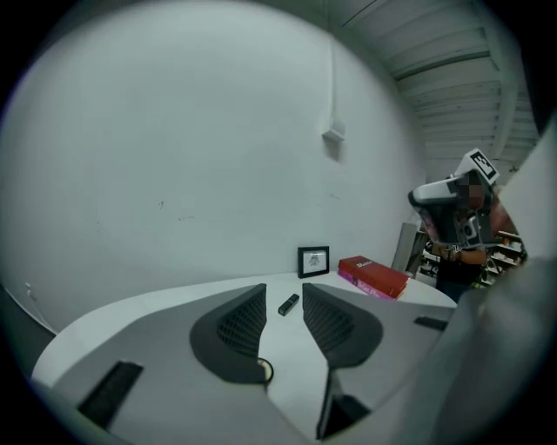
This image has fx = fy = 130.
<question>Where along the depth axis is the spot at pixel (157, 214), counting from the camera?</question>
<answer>approximately 28.8 centimetres</answer>
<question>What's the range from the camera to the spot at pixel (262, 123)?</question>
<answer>approximately 35.5 centimetres</answer>
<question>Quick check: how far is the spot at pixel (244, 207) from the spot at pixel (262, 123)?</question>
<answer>approximately 27.1 centimetres</answer>
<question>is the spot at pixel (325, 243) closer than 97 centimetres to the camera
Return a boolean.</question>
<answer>true</answer>
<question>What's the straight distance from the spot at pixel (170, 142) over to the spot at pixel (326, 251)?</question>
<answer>approximately 66.0 centimetres</answer>
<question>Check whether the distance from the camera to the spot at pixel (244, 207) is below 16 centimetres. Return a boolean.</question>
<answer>false</answer>
